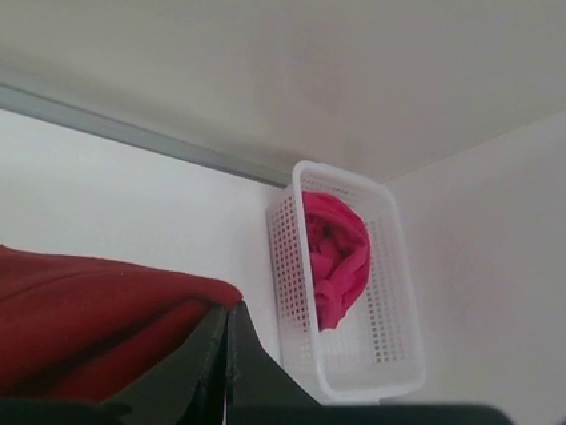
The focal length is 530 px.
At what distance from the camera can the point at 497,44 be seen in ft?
2.09

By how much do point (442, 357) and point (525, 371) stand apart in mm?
131

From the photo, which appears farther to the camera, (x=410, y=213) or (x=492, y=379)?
(x=410, y=213)

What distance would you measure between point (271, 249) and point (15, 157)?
39.2cm

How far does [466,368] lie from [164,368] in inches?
33.26

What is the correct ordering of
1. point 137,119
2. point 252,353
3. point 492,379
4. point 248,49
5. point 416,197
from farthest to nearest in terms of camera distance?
point 416,197 > point 492,379 > point 137,119 > point 248,49 > point 252,353

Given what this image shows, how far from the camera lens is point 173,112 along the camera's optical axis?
70.4 cm

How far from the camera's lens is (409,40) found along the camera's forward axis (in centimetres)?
60.9

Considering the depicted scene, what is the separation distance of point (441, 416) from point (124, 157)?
69.1cm

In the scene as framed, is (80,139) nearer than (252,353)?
No

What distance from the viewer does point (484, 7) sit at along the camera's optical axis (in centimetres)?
57.1

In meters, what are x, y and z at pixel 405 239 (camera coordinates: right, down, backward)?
(0.221, 0.050, -0.965)

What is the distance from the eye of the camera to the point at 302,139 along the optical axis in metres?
0.81

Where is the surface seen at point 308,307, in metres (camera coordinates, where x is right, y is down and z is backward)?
(0.033, 0.128, -0.703)

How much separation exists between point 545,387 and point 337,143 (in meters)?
0.47

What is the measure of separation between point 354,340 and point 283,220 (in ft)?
0.86

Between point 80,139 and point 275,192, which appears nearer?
point 80,139

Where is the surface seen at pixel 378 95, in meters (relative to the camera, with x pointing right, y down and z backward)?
(0.126, -0.155, -0.717)

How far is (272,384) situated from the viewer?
0.278ft

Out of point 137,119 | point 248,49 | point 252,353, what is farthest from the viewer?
point 137,119

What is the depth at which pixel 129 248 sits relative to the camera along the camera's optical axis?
2.121 feet

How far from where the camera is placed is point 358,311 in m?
0.93

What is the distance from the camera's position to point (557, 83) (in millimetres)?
734
